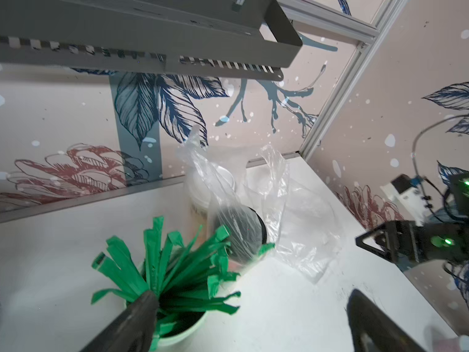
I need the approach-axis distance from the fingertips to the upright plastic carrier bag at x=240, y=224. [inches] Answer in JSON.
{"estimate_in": 5.7}
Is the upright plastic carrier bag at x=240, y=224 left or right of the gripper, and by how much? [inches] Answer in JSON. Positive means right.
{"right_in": -0.5}
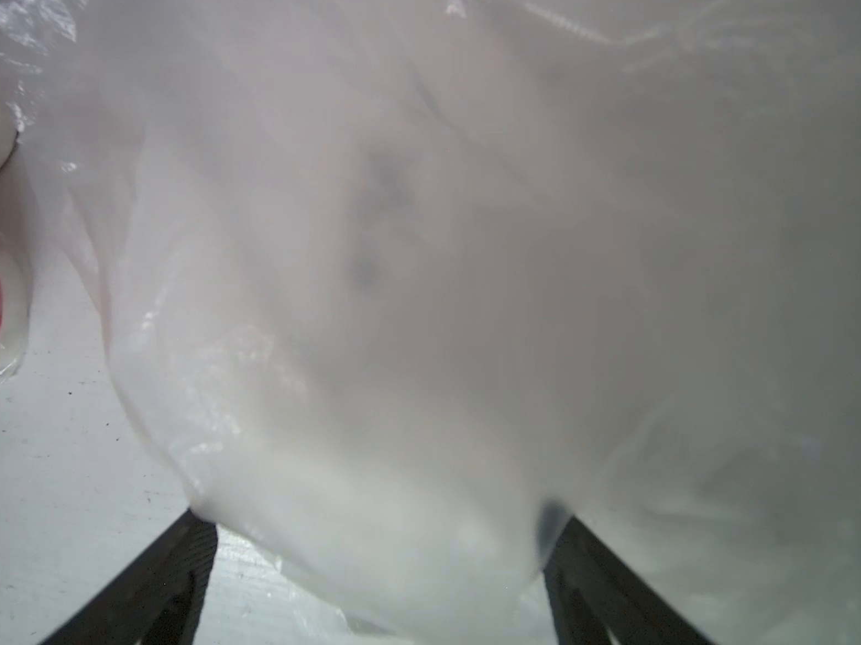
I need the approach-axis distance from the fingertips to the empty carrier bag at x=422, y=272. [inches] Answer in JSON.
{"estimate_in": 2.2}
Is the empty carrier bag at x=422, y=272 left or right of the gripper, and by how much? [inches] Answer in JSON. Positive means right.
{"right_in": 0.6}
